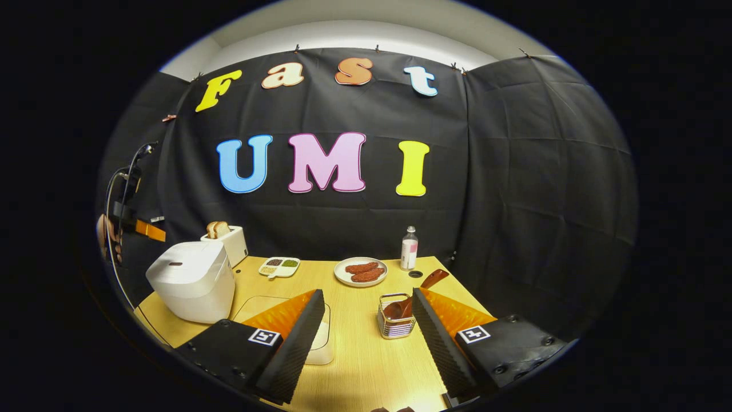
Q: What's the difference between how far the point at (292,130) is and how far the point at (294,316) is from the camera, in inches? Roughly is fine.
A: roughly 24 in
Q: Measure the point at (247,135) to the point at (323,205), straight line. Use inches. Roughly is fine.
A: roughly 21 in
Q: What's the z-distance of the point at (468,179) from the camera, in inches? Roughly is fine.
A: roughly 38 in
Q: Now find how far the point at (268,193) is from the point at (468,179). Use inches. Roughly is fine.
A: roughly 43 in
